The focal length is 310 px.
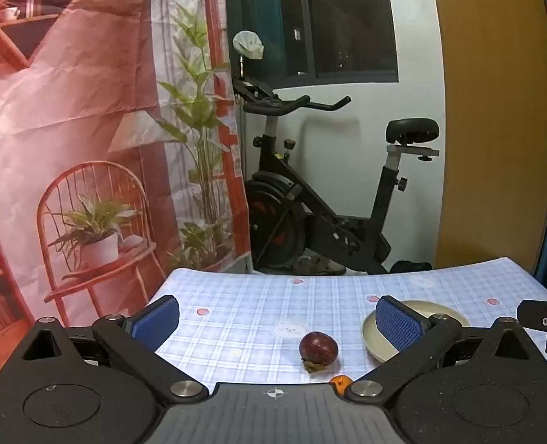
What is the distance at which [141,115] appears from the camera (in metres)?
0.915

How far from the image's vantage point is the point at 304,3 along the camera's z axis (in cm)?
138.6

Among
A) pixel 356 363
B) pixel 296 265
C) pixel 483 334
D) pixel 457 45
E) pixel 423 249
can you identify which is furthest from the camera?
pixel 296 265

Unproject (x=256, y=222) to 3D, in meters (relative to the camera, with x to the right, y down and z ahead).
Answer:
(-0.083, 0.001, 1.535)

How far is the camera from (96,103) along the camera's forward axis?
0.777 metres

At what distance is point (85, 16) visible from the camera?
650 mm

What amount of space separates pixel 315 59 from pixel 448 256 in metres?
1.259

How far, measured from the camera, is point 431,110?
116.9cm

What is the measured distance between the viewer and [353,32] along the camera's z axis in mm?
1318

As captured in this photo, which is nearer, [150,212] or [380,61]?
[150,212]

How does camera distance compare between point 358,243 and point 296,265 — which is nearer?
point 358,243

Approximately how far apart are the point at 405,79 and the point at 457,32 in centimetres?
66.9

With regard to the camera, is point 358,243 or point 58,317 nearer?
point 58,317

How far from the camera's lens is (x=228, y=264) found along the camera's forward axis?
1382 mm

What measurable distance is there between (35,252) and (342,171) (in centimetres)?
137.1

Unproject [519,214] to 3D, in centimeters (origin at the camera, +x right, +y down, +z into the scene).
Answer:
(63.1, -2.2, 59.9)

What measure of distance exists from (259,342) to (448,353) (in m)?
0.466

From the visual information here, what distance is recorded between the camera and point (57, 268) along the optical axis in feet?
2.460

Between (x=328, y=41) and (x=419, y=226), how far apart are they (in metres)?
1.076

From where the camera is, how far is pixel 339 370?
0.427 m

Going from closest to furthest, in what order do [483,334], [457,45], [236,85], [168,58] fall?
[483,334], [457,45], [168,58], [236,85]

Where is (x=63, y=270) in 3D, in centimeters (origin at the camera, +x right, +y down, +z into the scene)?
(-64.3, 14.8, 77.0)

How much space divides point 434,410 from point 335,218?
1.292 m
